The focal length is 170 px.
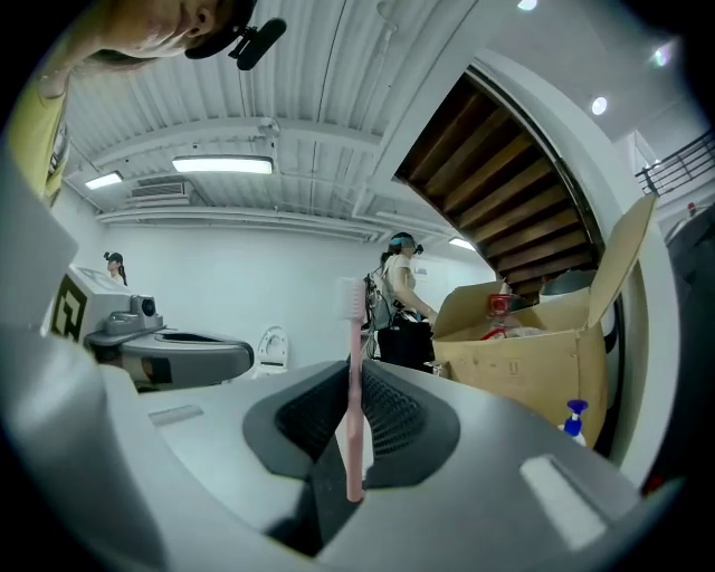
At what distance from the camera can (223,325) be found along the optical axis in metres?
2.138

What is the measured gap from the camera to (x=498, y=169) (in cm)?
107.0

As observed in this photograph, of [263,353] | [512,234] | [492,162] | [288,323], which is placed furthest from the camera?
[288,323]

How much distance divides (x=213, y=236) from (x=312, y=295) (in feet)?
6.693

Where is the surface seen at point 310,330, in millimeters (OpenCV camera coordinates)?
(-723, 719, 2456)

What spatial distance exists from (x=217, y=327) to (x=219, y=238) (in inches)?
58.41

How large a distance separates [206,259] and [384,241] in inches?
125.92

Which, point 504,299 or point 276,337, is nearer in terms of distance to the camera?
point 504,299

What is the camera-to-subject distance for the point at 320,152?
1.630 metres

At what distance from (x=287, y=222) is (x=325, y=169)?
994 millimetres

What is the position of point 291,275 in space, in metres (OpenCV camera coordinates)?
(-1.060, -0.114, 2.579)

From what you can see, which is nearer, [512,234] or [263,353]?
[512,234]

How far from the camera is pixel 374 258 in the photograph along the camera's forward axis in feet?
9.952

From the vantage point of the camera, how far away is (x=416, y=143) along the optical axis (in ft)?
4.628

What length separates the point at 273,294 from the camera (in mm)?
2440

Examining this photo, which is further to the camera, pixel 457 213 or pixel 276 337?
pixel 276 337

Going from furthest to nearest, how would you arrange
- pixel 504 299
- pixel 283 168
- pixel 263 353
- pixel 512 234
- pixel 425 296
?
pixel 425 296 → pixel 263 353 → pixel 283 168 → pixel 512 234 → pixel 504 299

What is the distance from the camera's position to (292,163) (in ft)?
5.756

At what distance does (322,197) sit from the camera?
2.415 m

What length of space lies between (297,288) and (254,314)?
0.775 metres

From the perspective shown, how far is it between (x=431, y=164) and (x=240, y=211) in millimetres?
2592

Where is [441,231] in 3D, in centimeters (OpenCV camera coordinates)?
(148.8, -90.1, 276.1)

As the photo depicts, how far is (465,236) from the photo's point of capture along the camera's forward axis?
1865 millimetres
